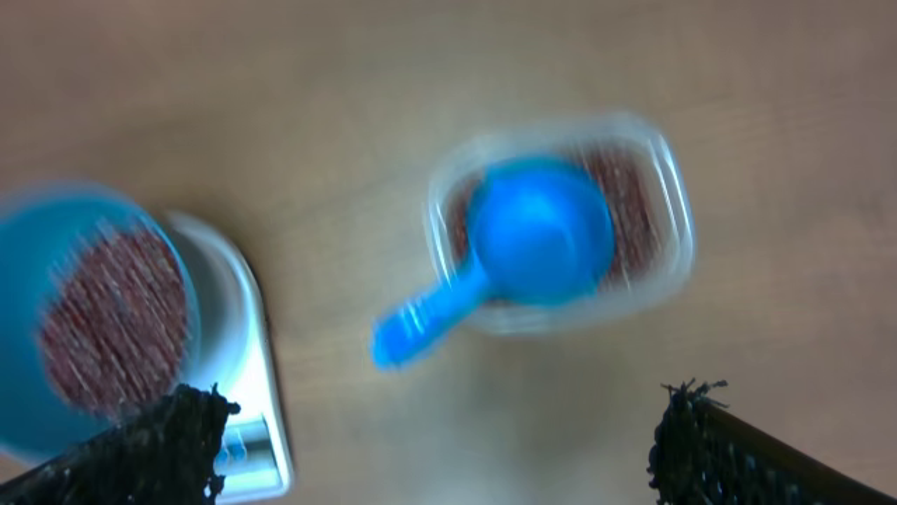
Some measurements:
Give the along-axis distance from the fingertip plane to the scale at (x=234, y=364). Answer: 20.1 centimeters
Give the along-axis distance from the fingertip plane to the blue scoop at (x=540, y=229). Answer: 23.1 centimeters
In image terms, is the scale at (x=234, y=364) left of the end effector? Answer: yes
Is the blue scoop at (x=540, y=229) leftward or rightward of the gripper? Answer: right
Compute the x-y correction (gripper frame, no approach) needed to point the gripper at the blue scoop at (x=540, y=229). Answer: 6.7 centimeters right, 5.0 centimeters down
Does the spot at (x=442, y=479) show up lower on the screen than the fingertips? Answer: yes
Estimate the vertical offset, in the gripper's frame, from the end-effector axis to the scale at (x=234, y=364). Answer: 14.8 centimeters down
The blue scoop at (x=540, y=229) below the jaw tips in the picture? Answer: no
